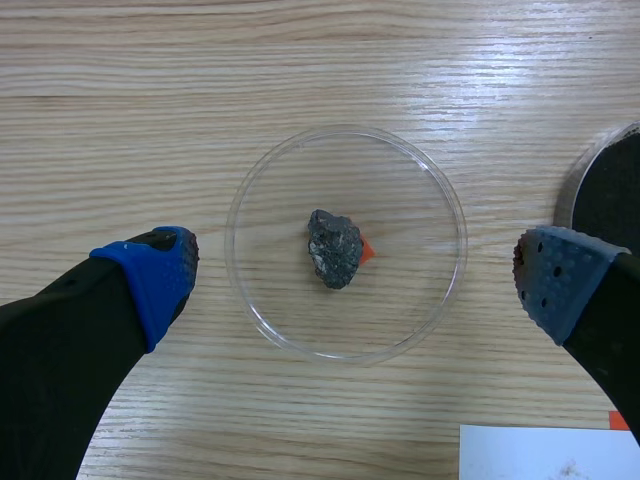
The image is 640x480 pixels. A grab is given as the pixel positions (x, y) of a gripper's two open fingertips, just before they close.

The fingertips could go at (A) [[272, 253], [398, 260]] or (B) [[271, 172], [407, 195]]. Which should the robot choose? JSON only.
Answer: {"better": "A", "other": "misses"}

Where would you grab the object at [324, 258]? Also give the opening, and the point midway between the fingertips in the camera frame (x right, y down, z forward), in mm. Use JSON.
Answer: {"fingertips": [[283, 249], [389, 249]], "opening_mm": 41, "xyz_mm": [5, 1, 153]}

